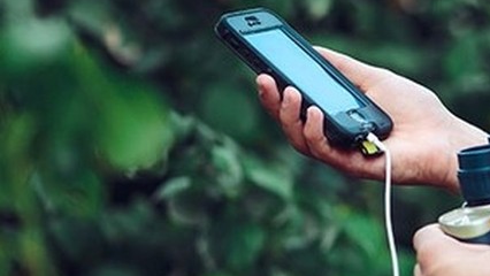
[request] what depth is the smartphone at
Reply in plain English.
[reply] That's 2.11 m.
